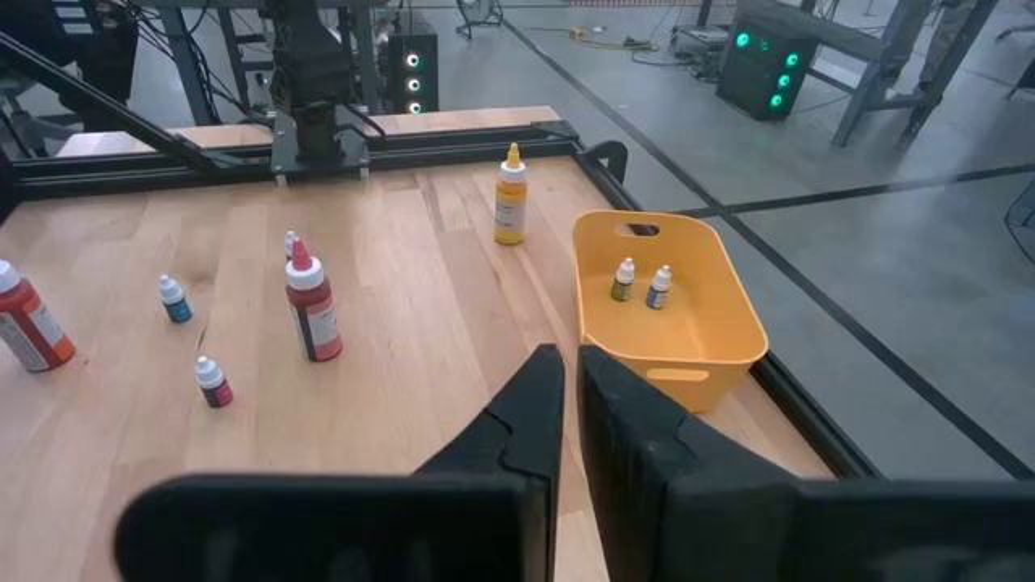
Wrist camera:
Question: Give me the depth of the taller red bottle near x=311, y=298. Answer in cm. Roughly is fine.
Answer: 42 cm

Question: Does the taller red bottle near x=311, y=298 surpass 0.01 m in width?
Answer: yes

